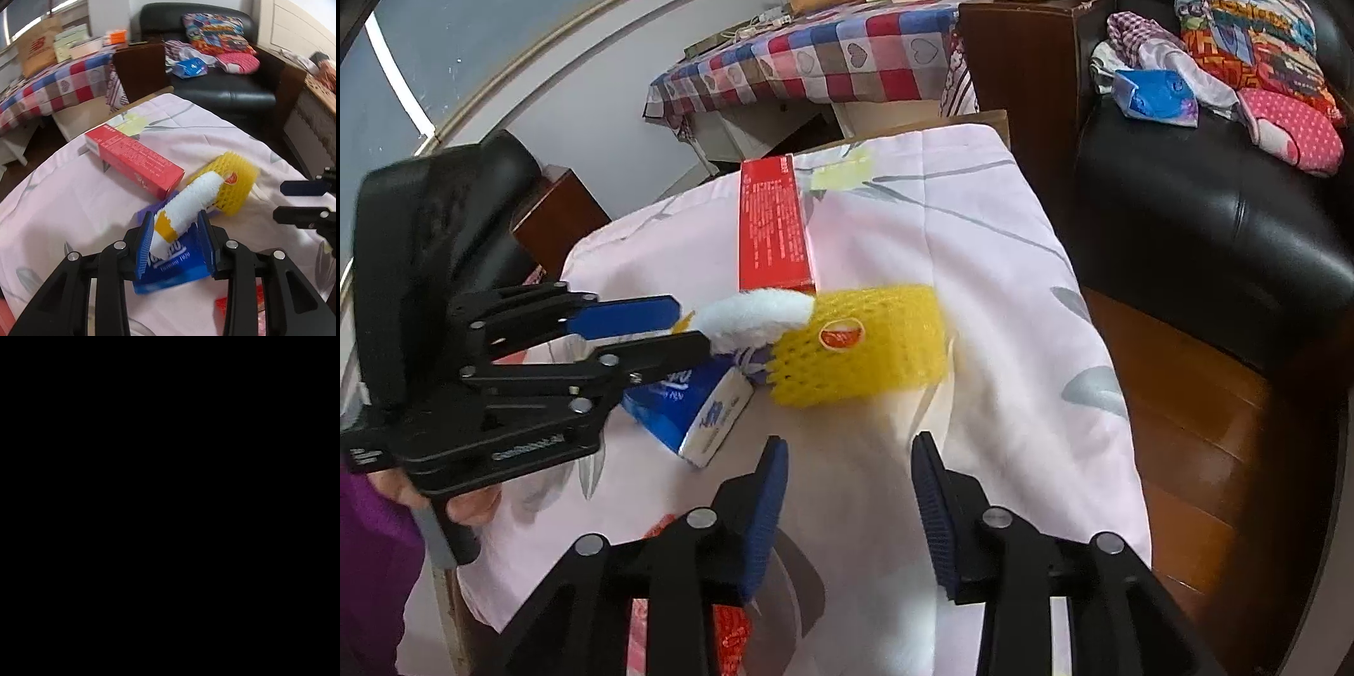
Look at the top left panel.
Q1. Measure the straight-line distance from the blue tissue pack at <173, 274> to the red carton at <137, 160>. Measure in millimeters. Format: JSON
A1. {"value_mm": 121}

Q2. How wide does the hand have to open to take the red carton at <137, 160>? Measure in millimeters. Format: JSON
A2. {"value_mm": 43}

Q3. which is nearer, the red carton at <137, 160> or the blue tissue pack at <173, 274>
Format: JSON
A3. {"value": "blue tissue pack"}

